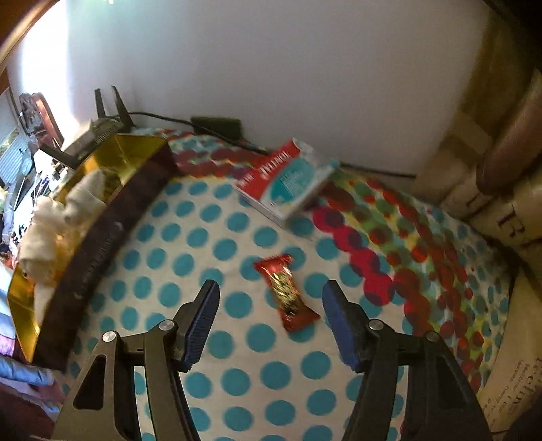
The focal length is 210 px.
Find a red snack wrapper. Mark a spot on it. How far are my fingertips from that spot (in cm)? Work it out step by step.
Where the fingertips would meet: pixel (271, 288), depth ≈ 12.9 cm
Red snack wrapper: pixel (286, 293), depth ≈ 15.3 cm
Forward = object depth - fingertip depth = 15.3 - 12.9 = 2.4 cm
Right of the fingertips ≈ 1.1 cm
Down from the fingertips ≈ 1.2 cm
Straight-line distance = sqrt(forward^2 + right^2 + down^2) = sqrt(2.4^2 + 1.1^2 + 1.2^2) = 2.9 cm
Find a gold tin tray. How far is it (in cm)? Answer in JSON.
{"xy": [102, 234], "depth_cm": 16.4}
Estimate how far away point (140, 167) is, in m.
0.192
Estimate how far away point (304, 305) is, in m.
0.149
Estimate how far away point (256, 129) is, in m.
0.282
